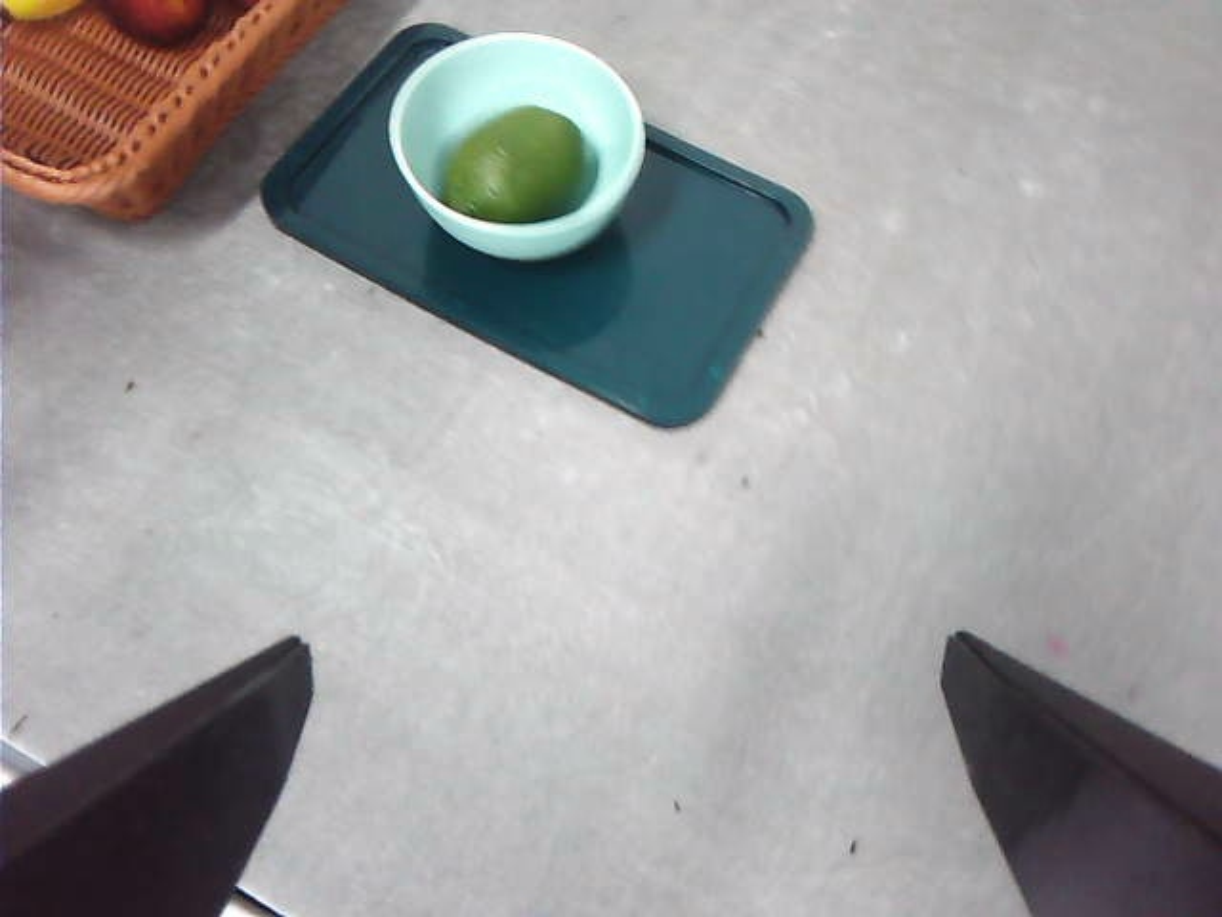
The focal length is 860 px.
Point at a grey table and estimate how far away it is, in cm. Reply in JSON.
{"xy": [575, 633], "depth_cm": 38.7}
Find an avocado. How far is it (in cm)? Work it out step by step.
Pixel: (518, 161)
Edge pixels: (449, 164), (583, 164)
Size in the image = 583 - 449 = 134 px
Physical size ≈ 6.5 cm
Depth = focal length · physical size / size in the image = 860 · 6.5 / 134 = 41.7 cm
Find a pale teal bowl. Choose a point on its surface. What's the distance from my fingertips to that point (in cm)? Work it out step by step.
Where the fingertips would meet: at (633, 662), depth ≈ 12.3 cm
Pale teal bowl: at (611, 134), depth ≈ 43.8 cm
Ahead = object depth - fingertip depth = 43.8 - 12.3 = 31.5 cm
Right of the fingertips ≈ -0.8 cm
Down from the fingertips ≈ -19.3 cm
Distance = √(ahead² + right² + down²) = √(31.5² + (-0.8)² + (-19.3)²) = 37.0 cm
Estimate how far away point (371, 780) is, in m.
0.358
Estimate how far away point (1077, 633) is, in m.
0.404
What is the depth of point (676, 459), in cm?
42.4
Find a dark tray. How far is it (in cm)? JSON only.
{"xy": [707, 287], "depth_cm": 45.8}
